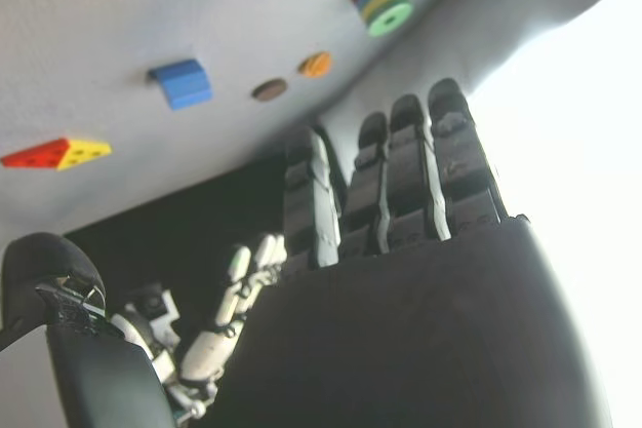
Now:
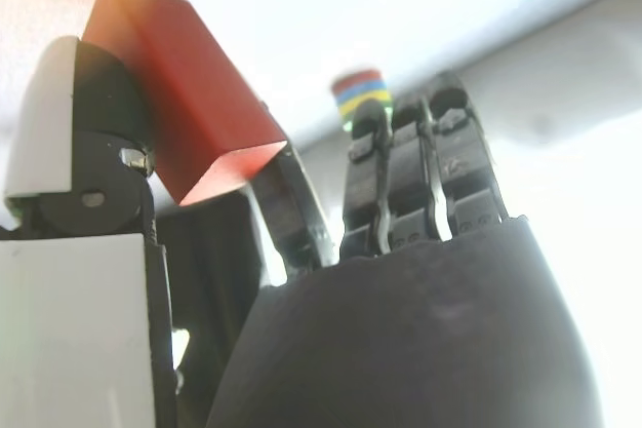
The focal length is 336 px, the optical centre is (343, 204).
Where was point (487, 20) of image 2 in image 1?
out of view
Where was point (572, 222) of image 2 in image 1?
[632, 83]
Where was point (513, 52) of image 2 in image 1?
out of view
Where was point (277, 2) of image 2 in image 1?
out of view
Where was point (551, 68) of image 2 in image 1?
out of view
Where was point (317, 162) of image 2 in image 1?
[376, 82]
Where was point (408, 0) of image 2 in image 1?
out of view
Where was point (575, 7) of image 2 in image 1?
out of view
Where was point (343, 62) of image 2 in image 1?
out of view
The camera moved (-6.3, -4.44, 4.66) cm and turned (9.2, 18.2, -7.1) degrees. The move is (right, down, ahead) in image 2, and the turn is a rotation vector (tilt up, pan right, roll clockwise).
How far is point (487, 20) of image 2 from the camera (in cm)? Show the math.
Match in image 1: out of view, so can't triangulate
Estimated depth ≈ 24.4 cm
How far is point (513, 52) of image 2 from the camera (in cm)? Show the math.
Match in image 1: out of view, so can't triangulate
Estimated depth ≈ 32.7 cm
